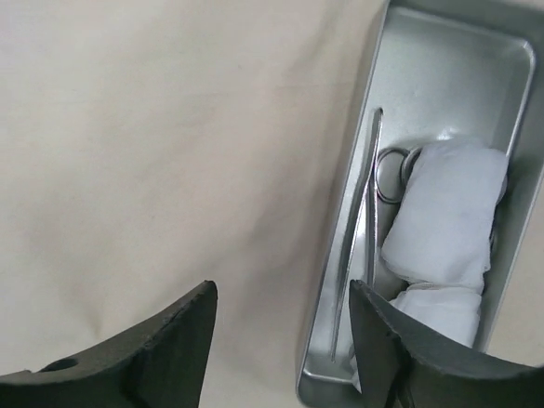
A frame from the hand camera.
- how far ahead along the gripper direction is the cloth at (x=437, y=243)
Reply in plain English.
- For the fingertips to be even with the cloth at (x=437, y=243), the arm must advance 3 centimetres.
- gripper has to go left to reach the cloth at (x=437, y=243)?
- Nope.
